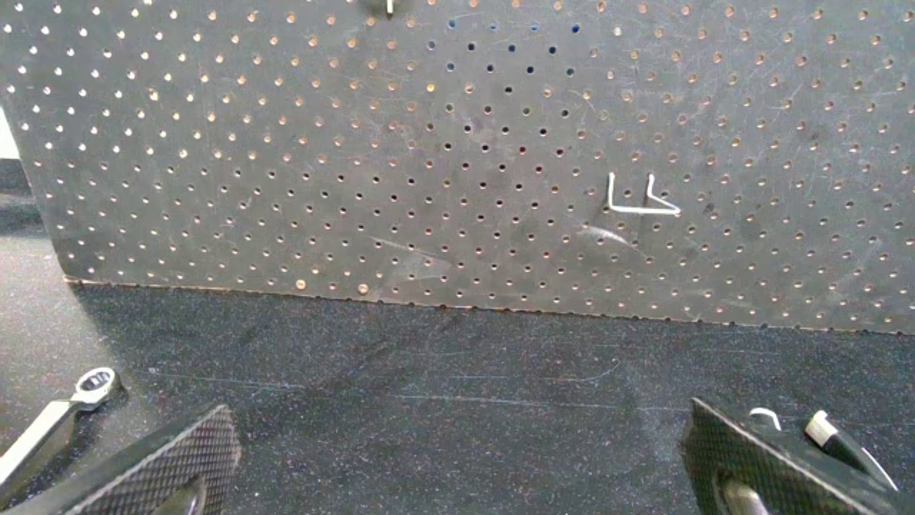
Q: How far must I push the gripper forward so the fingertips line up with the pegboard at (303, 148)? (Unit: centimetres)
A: 25.7 centimetres forward.
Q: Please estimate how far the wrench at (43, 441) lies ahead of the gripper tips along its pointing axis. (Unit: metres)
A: Still 0.095 metres.
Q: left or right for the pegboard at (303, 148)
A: Left, no doubt.
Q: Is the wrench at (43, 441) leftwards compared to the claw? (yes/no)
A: yes
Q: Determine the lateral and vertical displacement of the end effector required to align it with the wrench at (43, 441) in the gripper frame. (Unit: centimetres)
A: You'd move 22.8 centimetres left and 12.7 centimetres down.
